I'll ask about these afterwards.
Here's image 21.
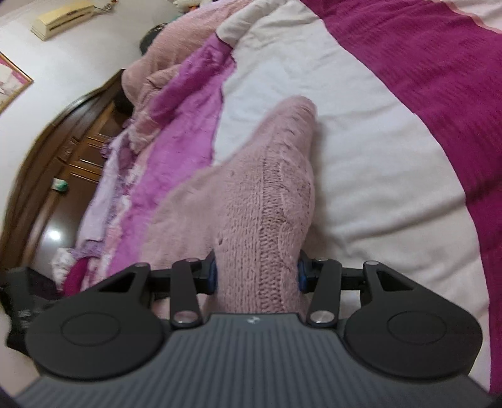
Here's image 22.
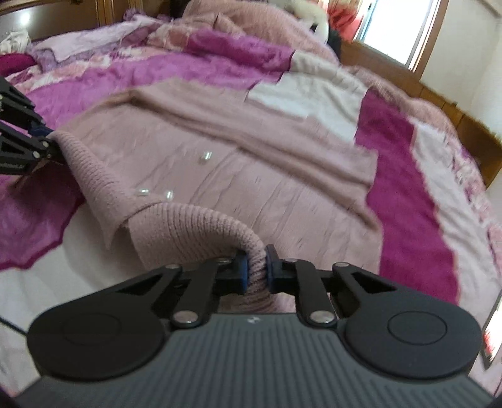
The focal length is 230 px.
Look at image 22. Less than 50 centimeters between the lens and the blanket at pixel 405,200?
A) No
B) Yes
B
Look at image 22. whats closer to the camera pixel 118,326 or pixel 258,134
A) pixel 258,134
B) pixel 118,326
B
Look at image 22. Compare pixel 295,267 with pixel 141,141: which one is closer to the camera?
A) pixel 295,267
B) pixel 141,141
A
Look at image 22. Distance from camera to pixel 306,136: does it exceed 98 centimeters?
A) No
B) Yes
A
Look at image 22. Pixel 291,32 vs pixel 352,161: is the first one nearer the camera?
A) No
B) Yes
A
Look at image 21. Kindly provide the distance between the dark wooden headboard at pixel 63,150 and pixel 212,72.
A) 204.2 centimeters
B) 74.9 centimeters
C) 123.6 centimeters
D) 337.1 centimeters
C
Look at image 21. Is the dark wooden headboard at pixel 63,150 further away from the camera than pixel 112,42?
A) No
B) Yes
A
